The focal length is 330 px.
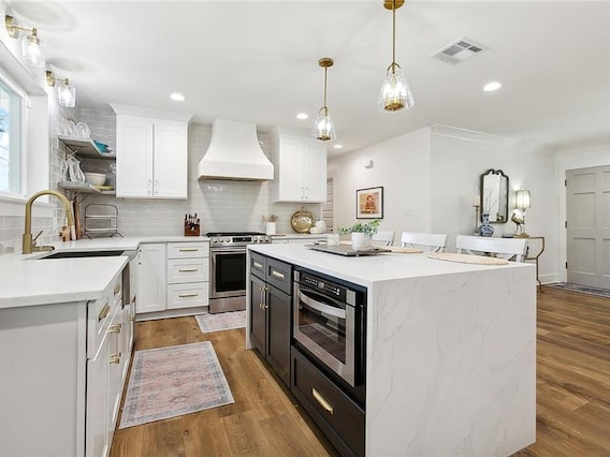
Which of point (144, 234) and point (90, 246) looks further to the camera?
point (144, 234)

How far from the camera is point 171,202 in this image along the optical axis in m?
4.45

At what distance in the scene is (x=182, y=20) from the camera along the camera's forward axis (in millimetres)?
2256

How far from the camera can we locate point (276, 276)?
2.19 metres

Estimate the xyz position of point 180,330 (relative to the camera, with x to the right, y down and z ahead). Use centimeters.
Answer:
(-128, 106, 339)

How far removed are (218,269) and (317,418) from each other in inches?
102

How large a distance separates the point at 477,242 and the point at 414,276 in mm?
1512

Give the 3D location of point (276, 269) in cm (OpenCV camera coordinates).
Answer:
(-19, 28, 219)

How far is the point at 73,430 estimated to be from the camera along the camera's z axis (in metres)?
1.04

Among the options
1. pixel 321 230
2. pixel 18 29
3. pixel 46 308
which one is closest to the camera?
pixel 46 308

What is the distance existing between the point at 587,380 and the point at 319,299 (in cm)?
220

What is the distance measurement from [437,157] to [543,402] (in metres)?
3.40

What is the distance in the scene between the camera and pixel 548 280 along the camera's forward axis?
236 inches

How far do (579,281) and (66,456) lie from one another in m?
7.56

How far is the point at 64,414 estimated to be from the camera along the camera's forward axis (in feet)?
3.39

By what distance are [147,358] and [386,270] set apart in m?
2.22

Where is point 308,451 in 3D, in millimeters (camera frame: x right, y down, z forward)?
(19, 1102, 1611)

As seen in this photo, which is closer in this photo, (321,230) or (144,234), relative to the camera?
(144,234)

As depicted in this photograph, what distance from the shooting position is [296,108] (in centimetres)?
398

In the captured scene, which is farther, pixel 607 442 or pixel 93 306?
pixel 607 442

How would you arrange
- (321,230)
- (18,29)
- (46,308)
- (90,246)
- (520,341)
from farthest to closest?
(321,230) > (90,246) > (18,29) > (520,341) > (46,308)

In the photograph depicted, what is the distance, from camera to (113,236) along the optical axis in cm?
413

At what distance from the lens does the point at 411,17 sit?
2185mm
